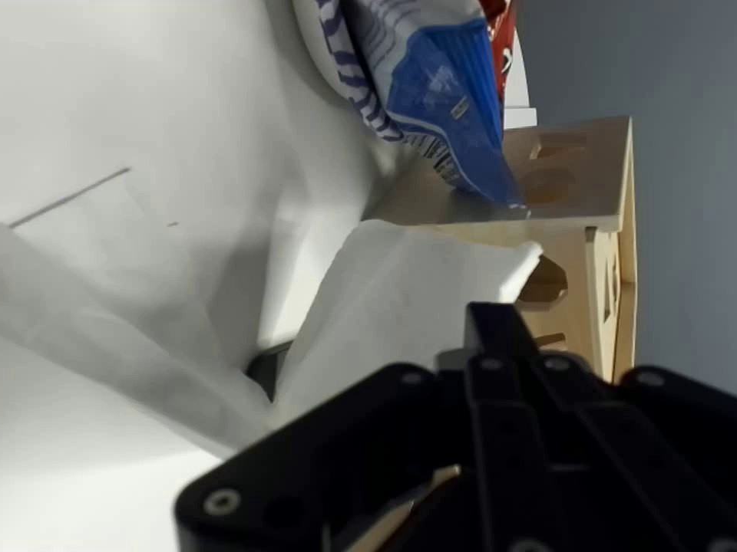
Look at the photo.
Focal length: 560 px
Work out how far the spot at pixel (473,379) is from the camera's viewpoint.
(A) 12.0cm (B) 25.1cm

A

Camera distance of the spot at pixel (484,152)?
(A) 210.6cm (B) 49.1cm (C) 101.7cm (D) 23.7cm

D

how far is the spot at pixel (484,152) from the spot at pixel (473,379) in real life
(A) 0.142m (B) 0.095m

A

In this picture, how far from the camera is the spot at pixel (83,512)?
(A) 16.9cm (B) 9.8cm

A

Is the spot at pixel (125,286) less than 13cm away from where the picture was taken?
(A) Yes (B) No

B

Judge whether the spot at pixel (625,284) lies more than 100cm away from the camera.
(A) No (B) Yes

A

